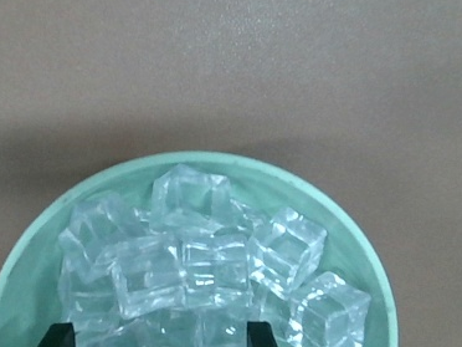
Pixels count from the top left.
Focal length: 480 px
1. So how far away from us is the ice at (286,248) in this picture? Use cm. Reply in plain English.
In camera coordinates, the ice at (286,248) has a depth of 16.9 cm.
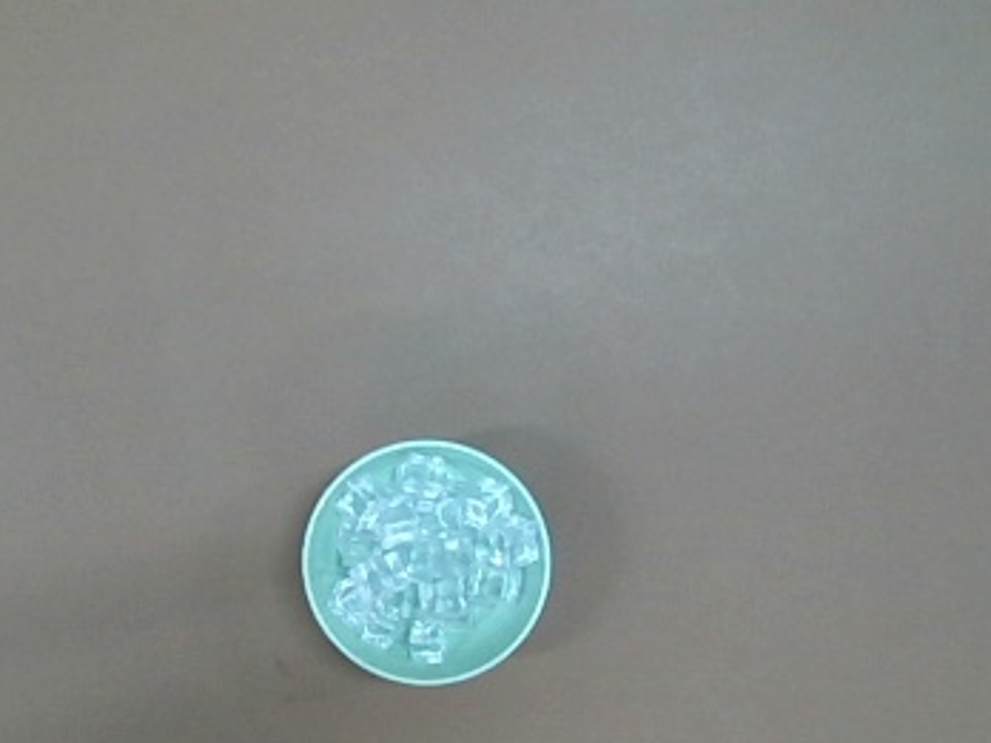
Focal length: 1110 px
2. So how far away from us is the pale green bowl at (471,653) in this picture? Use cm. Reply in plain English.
In camera coordinates, the pale green bowl at (471,653) has a depth of 61.1 cm.
